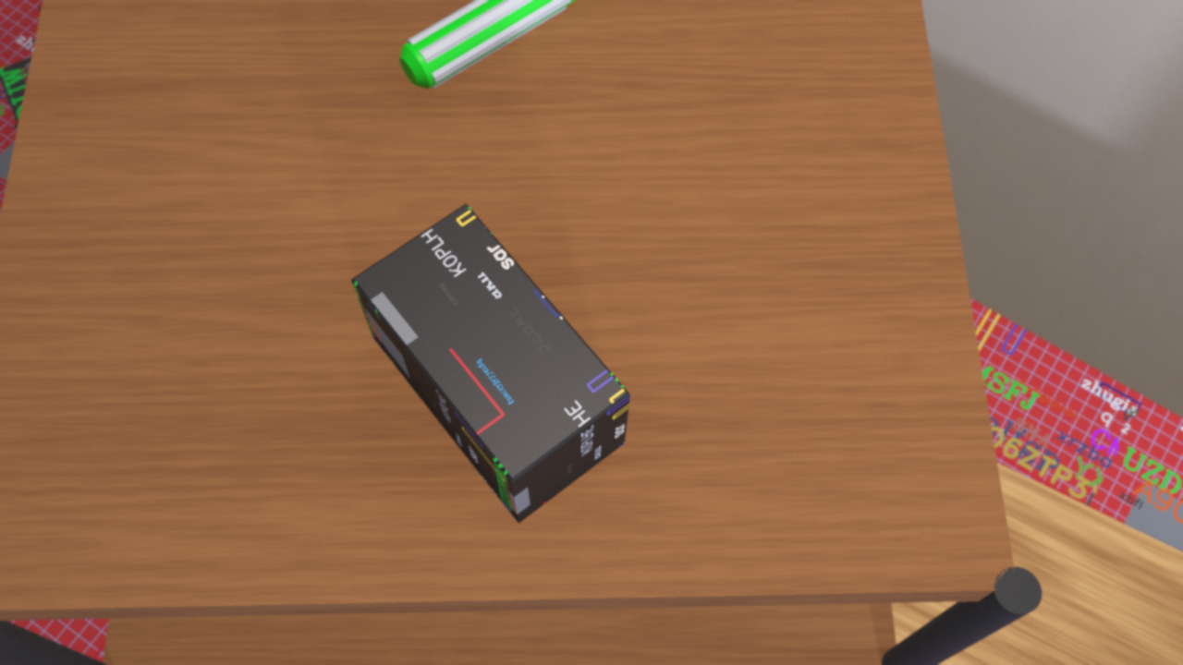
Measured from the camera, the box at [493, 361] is 33 cm away.
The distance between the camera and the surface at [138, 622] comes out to 49 cm.
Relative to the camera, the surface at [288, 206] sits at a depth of 40 cm.
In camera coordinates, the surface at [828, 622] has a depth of 49 cm.
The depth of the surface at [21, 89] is 75 cm.
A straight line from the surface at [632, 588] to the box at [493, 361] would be 8 cm long.
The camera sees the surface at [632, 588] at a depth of 35 cm.
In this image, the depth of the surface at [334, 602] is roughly 35 cm.
